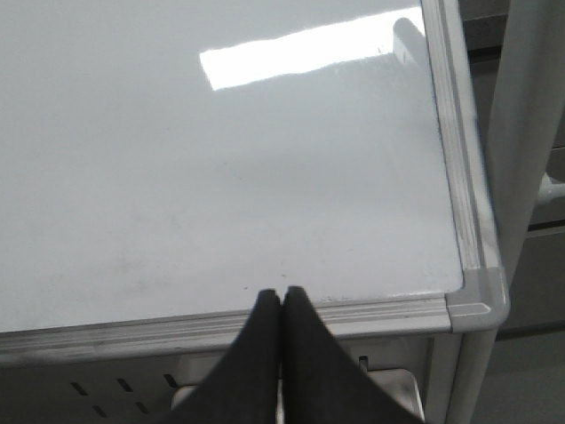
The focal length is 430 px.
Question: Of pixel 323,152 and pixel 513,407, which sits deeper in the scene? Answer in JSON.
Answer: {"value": "pixel 513,407"}

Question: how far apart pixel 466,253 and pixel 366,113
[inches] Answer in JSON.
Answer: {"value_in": 3.7}

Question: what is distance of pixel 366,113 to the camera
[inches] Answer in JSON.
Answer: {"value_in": 9.8}

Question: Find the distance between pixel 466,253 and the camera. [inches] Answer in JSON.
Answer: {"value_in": 9.2}

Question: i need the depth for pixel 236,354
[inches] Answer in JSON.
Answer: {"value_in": 3.2}

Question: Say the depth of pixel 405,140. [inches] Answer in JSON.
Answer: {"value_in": 9.7}

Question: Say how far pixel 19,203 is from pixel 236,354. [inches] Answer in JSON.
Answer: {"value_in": 9.2}

